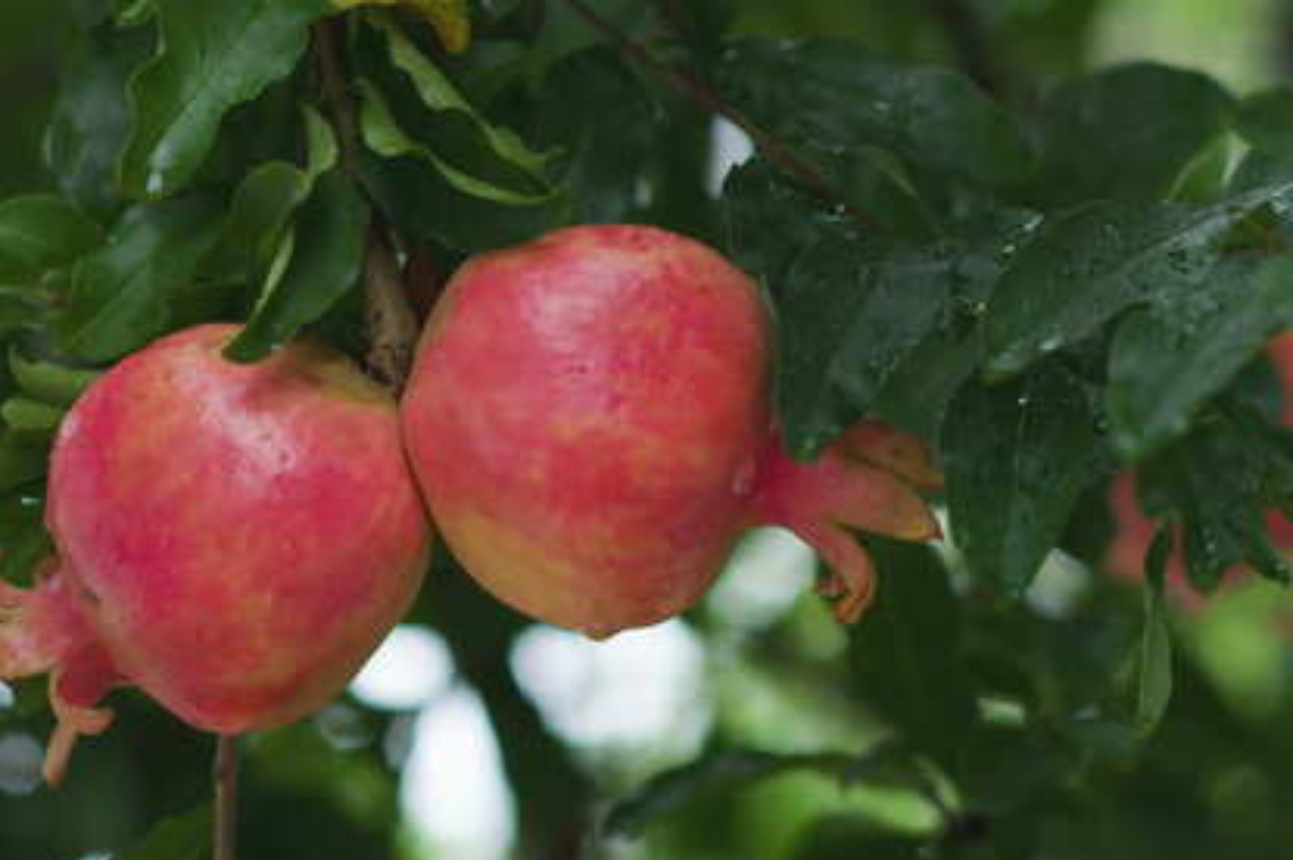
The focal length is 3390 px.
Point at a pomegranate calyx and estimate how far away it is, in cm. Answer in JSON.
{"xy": [45, 649], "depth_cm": 64.0}
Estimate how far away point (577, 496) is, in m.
0.59
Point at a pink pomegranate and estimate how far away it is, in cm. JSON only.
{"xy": [627, 431], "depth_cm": 58.7}
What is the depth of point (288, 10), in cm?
62.9
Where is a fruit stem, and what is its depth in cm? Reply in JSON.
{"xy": [378, 232], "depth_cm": 65.5}
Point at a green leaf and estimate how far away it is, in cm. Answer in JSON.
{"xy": [749, 774], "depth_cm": 84.9}
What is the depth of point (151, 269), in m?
0.64
